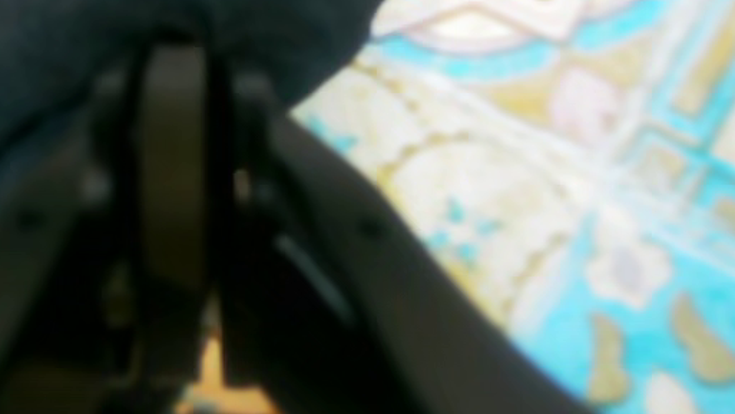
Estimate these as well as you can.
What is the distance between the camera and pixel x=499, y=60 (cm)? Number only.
13.4
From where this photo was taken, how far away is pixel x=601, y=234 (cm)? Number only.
13.4
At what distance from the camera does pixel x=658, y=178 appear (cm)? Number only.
13.3
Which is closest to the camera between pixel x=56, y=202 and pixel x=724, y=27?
pixel x=56, y=202
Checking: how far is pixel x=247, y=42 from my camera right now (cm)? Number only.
11.9
